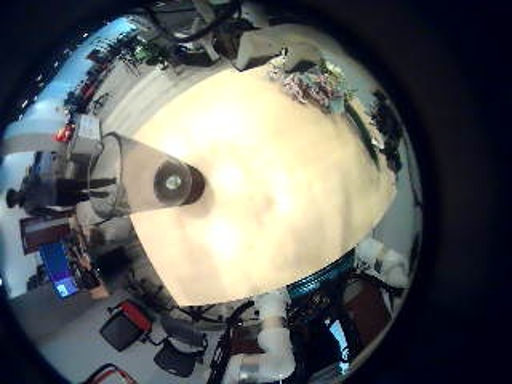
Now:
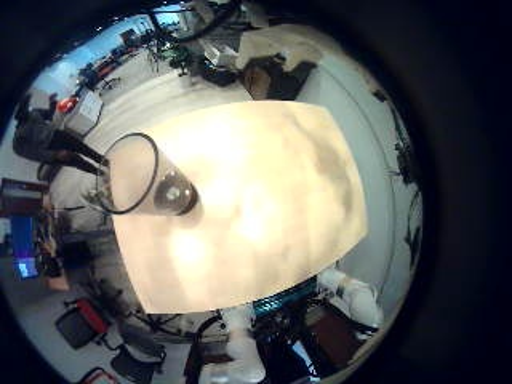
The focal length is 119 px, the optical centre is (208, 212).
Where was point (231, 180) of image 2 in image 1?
[238, 152]
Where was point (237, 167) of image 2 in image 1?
[242, 136]
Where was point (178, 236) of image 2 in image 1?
[194, 225]
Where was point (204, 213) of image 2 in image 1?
[215, 198]
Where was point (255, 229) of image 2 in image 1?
[278, 204]
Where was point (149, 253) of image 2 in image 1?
[171, 248]
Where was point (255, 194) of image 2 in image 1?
[269, 162]
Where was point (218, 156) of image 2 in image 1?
[217, 130]
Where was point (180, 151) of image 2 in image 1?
[176, 138]
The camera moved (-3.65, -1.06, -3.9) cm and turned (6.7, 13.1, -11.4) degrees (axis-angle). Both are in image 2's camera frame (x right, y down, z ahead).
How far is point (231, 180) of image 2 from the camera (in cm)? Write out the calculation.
Match in image 1: (238, 152)
Lens distortion: too large to triangulate
Estimated depth ≈ 37.3 cm
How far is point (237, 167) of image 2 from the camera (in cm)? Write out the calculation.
Match in image 1: (242, 136)
Lens distortion: too large to triangulate
Estimated depth ≈ 37.1 cm
